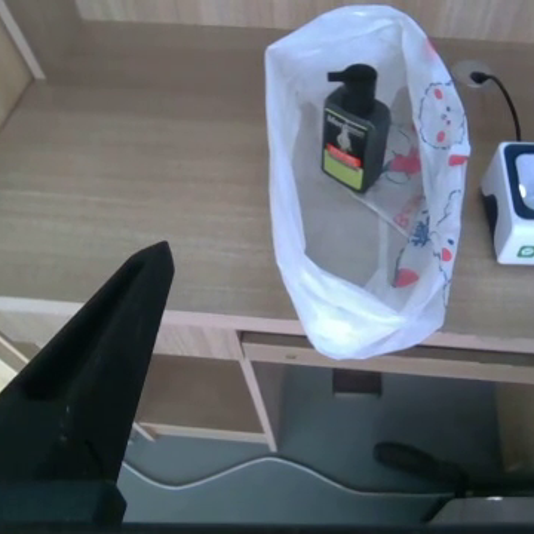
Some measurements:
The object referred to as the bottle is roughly five inches long.
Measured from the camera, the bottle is eighteen inches away.
